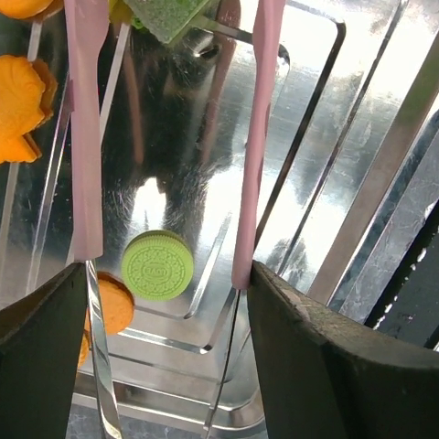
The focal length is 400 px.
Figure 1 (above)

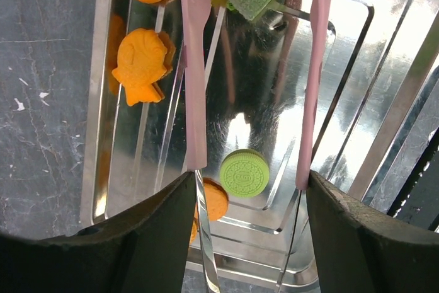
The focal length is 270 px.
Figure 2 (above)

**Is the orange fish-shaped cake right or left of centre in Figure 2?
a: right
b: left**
b

